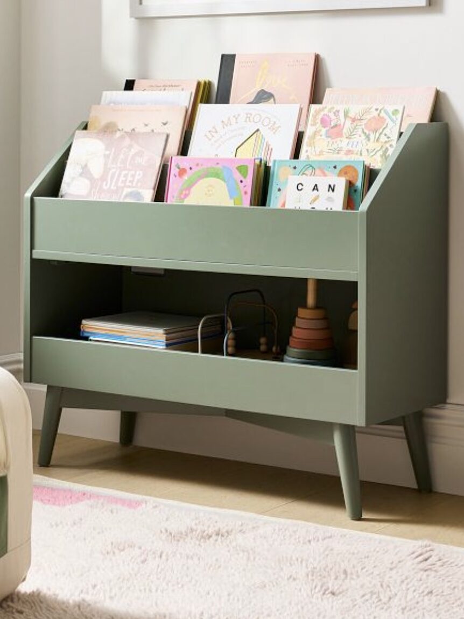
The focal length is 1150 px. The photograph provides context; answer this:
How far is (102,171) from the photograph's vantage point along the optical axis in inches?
114

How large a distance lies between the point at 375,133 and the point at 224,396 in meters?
0.70

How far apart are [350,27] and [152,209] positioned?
0.66m

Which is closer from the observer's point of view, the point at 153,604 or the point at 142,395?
the point at 153,604

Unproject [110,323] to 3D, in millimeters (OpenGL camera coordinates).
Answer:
(-304, -36, -2877)

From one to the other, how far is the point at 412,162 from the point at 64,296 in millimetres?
1022

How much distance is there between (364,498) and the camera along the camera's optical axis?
2.70 m

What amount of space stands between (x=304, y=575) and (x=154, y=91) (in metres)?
1.44

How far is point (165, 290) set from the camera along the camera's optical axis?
10.2 feet

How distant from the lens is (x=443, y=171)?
2.66m

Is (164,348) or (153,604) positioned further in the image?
(164,348)

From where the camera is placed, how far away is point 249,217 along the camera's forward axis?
257cm

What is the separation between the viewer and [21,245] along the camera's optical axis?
3.37 m

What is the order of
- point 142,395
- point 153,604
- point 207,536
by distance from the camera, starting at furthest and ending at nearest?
point 142,395 → point 207,536 → point 153,604

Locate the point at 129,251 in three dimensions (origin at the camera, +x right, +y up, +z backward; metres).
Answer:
(-0.25, 0.14, -2.75)

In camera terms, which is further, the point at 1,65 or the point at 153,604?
the point at 1,65

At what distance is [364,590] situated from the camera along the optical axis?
6.57ft

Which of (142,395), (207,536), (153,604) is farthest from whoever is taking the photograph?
(142,395)

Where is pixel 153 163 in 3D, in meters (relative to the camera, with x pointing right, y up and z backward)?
(-0.19, 0.36, -2.82)

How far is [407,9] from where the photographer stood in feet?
8.85

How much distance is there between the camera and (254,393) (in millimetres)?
2609

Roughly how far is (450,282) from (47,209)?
39.8 inches

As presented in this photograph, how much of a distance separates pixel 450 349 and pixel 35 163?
1340 mm
